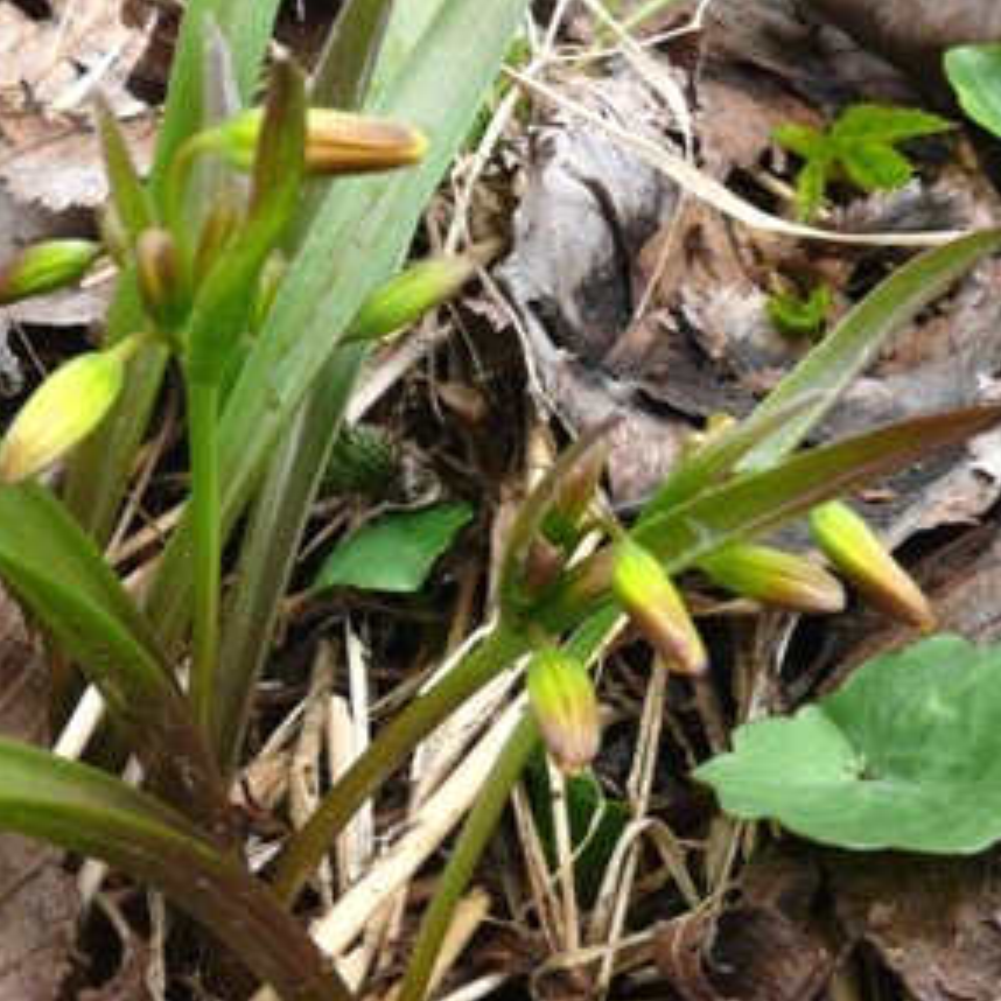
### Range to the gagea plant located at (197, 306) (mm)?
Roughly 271 millimetres.

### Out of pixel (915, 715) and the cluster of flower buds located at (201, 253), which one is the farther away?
Probably pixel (915, 715).

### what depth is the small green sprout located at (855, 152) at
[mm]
Close to 386 millimetres.

